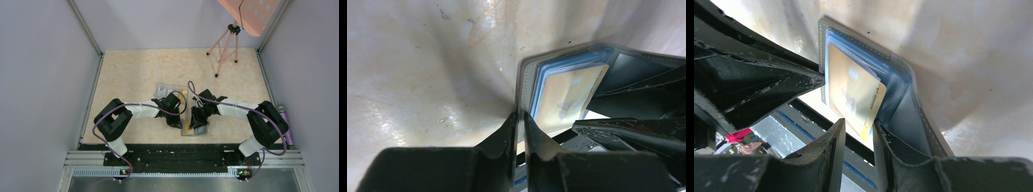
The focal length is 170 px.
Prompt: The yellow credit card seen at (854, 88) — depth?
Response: 5.3 inches

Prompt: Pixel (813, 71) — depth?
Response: 5.6 inches

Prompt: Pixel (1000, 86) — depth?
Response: 3.3 inches

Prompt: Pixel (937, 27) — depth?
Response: 3.3 inches

